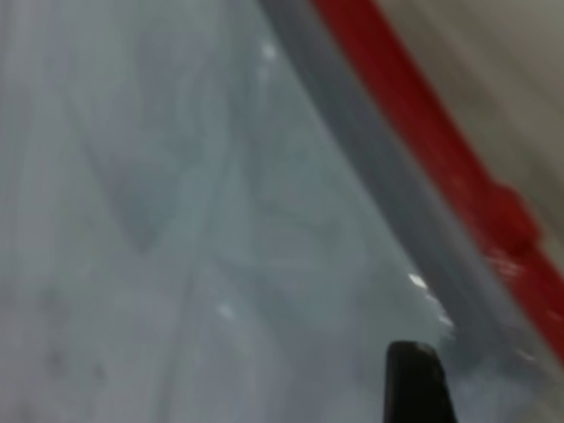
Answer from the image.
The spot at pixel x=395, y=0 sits nineteen centimetres from the camera.
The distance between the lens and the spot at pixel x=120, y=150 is twenty-six centimetres.
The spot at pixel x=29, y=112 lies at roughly twenty-nine centimetres from the camera.
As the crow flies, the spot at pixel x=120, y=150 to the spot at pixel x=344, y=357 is eleven centimetres.
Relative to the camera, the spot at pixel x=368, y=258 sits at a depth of nineteen centimetres.
